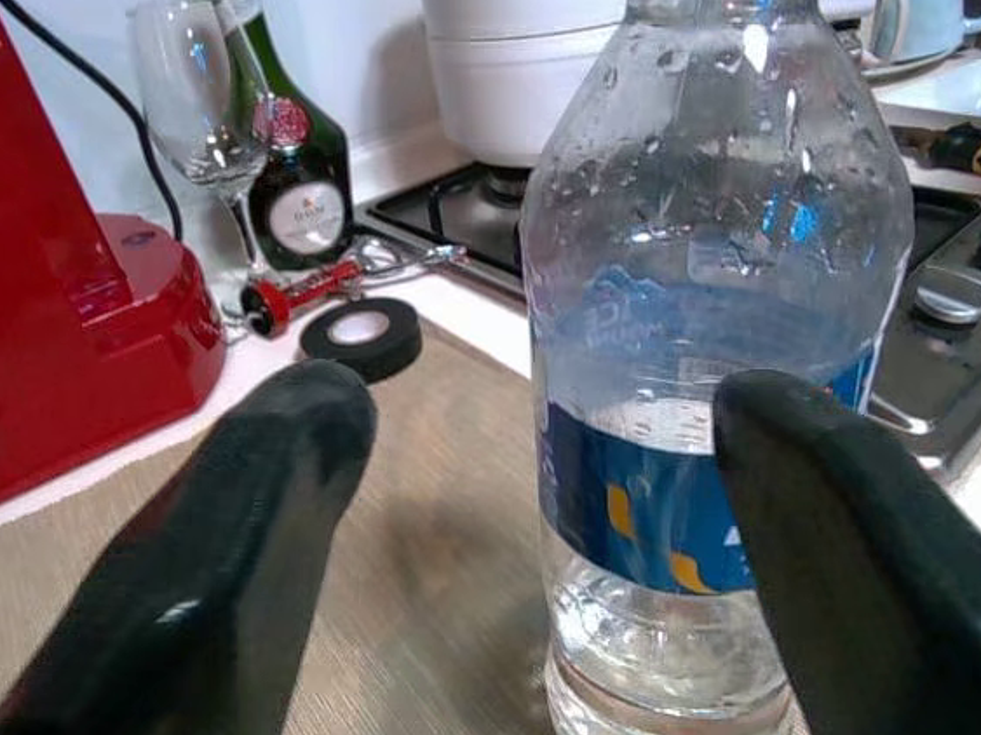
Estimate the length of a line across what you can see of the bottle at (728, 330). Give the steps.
Physical size ≈ 5.7 cm
Edges: (530, 330), (882, 330)
Size in the image = 882 − 530 = 352 px
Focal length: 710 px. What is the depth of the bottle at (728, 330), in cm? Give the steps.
Depth = focal length × physical size ÷ size in the image = 710 × 5.7 ÷ 352 = 11.5 cm
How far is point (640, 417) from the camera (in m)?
0.115
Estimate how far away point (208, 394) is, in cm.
40.7
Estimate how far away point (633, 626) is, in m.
0.143
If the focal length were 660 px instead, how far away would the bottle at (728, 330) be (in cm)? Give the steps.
Depth = focal length × physical size ÷ size in the image = 660 × 5.7 ÷ 352 = 10.7 cm
